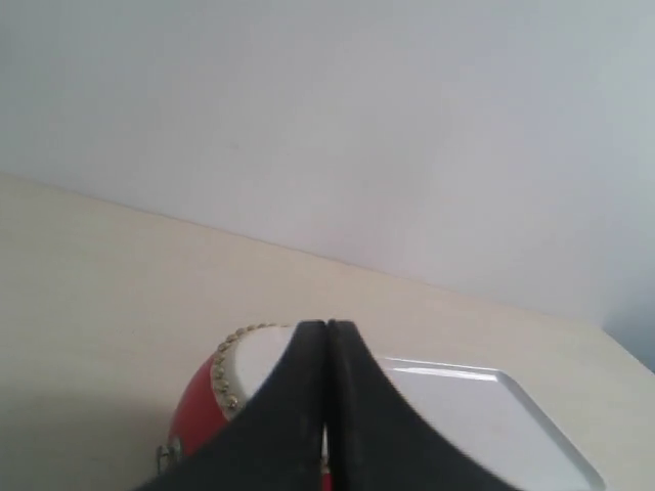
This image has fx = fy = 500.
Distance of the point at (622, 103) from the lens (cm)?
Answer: Relative to the camera, the point at (622, 103) sits at a depth of 81.0 cm.
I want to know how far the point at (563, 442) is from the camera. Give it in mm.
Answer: The point at (563, 442) appears at a camera distance of 597 mm.
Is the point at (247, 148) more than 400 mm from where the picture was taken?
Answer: Yes
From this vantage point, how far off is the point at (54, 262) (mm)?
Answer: From the viewpoint of this photo, the point at (54, 262) is 512 mm away.
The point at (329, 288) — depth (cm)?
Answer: The estimated depth of the point at (329, 288) from the camera is 71.0 cm.
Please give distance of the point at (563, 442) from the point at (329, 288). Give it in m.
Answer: The 3D distance between the point at (563, 442) and the point at (329, 288) comes to 0.339 m.
